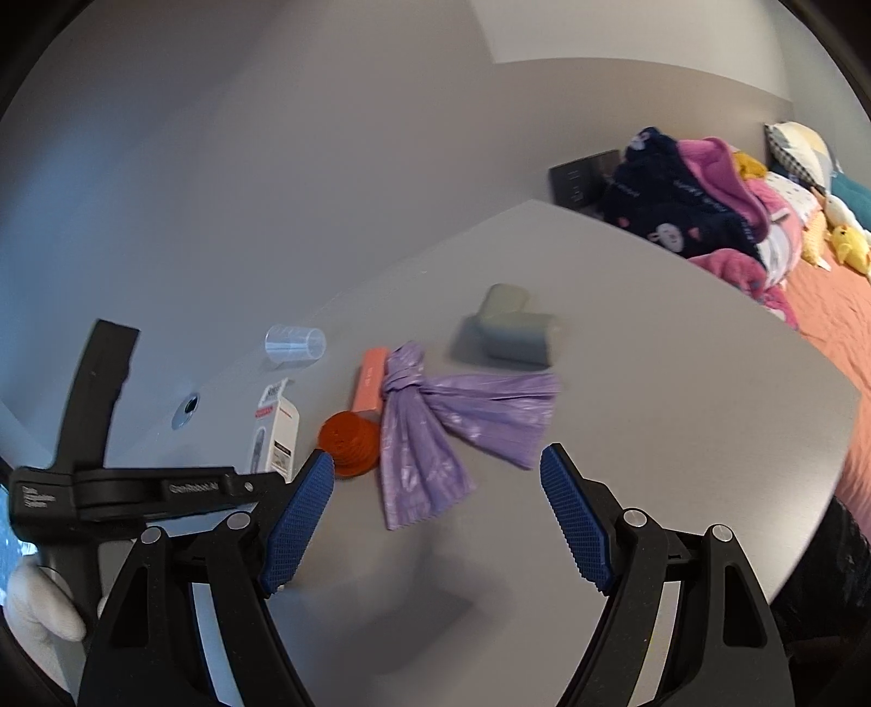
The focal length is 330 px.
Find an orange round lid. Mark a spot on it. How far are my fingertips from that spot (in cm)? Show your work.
Where the fingertips would meet: pixel (441, 457), depth ≈ 12.9 cm
Orange round lid: pixel (349, 438), depth ≈ 20.6 cm
Forward = object depth - fingertip depth = 20.6 - 12.9 = 7.7 cm
Right of the fingertips ≈ -5.9 cm
Down from the fingertips ≈ 1.0 cm
Distance = sqrt(forward^2 + right^2 + down^2) = sqrt(7.7^2 + (-5.9)^2 + 1.0^2) = 9.8 cm
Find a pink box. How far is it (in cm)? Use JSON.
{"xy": [367, 398], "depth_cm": 24.0}
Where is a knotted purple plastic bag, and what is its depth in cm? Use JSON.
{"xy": [503, 416], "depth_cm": 20.7}
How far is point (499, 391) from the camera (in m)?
0.216
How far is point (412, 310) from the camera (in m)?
0.334
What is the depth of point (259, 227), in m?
0.319
